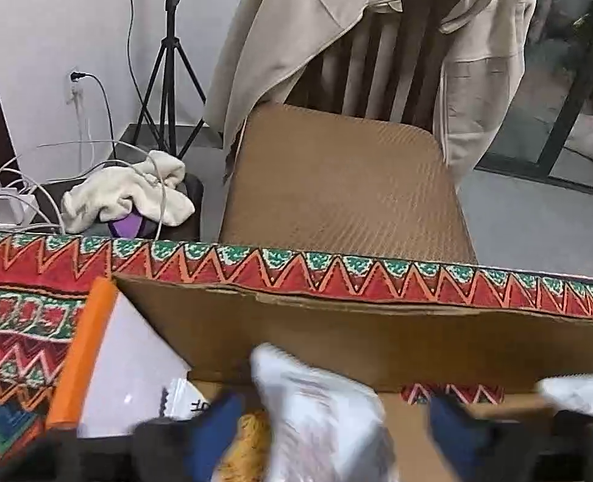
> Compared with the spot at pixel (x=565, y=49), is the spot at pixel (x=329, y=92) farther from the camera? Reply YES or NO.
NO
> The spot at pixel (x=556, y=214) — depth (centimeters)? Round it.
164
> Out of the spot at pixel (x=273, y=343) and the spot at pixel (x=391, y=39), which one is the farther away?
spot at pixel (x=391, y=39)
> Estimate the distance from the camera to the spot at pixel (x=343, y=158). (Unit: centimeters) Round it.
76
> Find the distance between the spot at pixel (x=392, y=57) and the camera. (Unit: centimeters) Round it.
82
